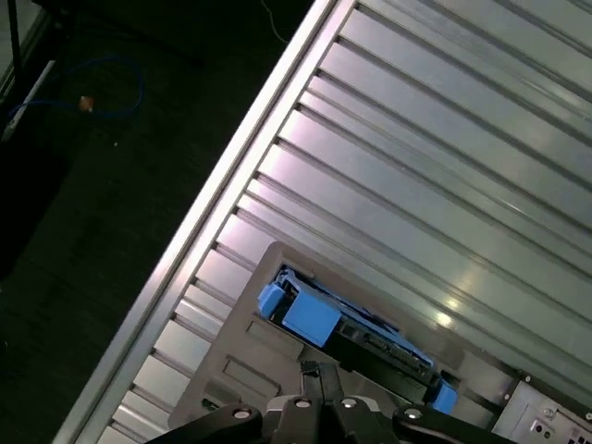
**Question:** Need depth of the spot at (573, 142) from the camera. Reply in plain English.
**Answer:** Judging by eye, the spot at (573, 142) is 36 centimeters from the camera.

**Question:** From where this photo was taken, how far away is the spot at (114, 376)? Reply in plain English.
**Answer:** The spot at (114, 376) sits 35 centimeters from the camera.

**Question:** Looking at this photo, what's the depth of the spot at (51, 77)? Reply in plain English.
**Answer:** Relative to the camera, the spot at (51, 77) sits at a depth of 113 centimeters.

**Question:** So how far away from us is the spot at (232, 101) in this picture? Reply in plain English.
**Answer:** The camera sees the spot at (232, 101) at a depth of 114 centimeters.

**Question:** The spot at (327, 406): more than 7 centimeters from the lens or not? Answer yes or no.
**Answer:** Yes.

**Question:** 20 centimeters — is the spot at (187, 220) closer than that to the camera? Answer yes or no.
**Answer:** No.

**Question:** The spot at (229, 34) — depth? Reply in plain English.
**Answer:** The z-distance from the camera to the spot at (229, 34) is 116 centimeters.

